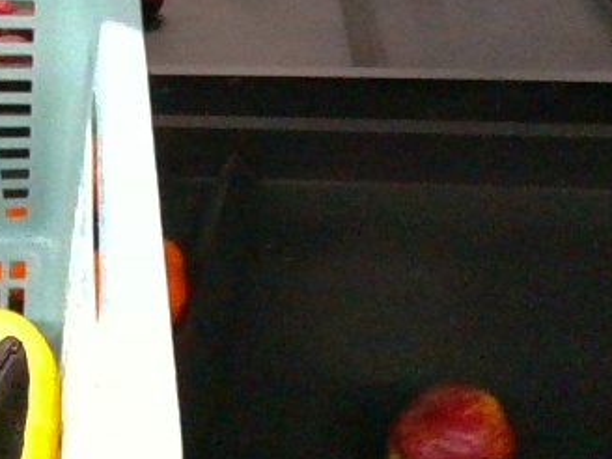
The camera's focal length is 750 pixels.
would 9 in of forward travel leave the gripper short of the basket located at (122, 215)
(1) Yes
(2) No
(2) No
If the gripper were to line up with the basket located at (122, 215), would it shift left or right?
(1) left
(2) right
(1) left
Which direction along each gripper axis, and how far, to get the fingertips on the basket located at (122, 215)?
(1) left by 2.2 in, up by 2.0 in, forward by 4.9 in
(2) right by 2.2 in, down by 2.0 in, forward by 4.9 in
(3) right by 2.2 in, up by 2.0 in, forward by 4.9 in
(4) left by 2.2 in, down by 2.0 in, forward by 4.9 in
(4) left by 2.2 in, down by 2.0 in, forward by 4.9 in
